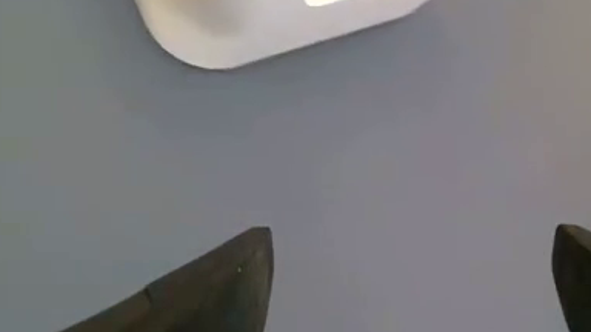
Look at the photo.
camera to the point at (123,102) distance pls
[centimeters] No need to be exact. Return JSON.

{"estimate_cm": 18}

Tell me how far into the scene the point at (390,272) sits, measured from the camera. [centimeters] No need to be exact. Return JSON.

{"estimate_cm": 20}

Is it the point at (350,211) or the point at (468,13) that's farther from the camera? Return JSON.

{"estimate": "point at (468,13)"}

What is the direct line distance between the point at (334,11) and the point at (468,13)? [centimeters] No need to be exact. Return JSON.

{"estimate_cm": 10}

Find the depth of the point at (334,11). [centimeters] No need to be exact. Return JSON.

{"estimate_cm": 17}

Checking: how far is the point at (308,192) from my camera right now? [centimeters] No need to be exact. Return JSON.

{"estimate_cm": 19}

